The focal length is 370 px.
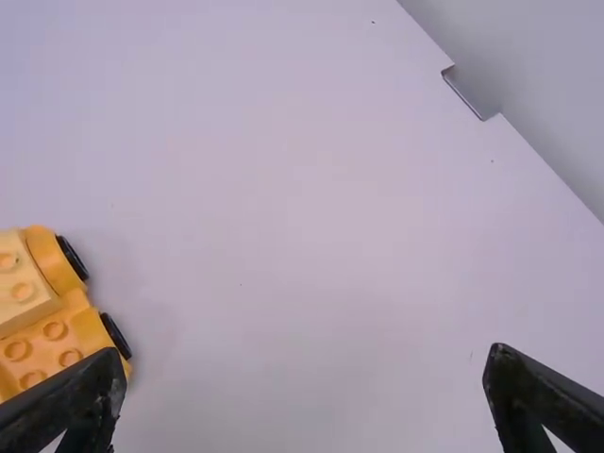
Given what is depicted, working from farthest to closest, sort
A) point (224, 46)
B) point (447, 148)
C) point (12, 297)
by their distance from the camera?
point (447, 148), point (224, 46), point (12, 297)

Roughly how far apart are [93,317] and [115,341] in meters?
0.015

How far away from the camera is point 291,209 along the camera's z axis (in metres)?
0.256

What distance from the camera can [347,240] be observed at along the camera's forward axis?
259 millimetres

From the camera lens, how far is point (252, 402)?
0.203 metres

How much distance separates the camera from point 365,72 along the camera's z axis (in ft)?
1.086

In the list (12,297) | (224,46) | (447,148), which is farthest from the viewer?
(447,148)

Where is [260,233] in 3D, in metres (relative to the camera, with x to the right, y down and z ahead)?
(-0.028, 0.002, 0.243)

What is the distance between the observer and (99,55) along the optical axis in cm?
26.3

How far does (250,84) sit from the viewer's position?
0.951ft

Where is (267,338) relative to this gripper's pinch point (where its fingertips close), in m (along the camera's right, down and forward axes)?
(-0.022, 0.029, 0.124)

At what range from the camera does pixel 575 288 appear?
0.979ft

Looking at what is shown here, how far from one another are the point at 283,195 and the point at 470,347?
166 mm

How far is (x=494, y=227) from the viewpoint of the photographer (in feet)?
0.985

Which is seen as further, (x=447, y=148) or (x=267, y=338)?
(x=447, y=148)

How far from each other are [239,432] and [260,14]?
0.324 m

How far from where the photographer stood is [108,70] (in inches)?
10.26

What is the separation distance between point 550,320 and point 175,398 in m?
0.271

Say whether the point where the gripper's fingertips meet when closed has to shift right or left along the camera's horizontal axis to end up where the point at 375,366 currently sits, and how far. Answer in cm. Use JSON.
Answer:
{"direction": "right", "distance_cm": 4.4}

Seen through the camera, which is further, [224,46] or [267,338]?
[224,46]

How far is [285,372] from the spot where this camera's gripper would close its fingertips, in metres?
0.128

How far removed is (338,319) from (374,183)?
4.32 inches

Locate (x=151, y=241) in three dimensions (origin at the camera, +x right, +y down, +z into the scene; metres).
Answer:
(-0.091, 0.006, 0.222)

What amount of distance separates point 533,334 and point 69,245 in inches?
12.26

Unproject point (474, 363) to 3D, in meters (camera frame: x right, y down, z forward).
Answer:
(0.115, 0.090, 0.248)

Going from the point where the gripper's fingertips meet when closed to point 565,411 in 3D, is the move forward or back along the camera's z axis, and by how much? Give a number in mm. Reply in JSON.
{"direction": "back", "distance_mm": 29}

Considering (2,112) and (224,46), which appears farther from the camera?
(224,46)
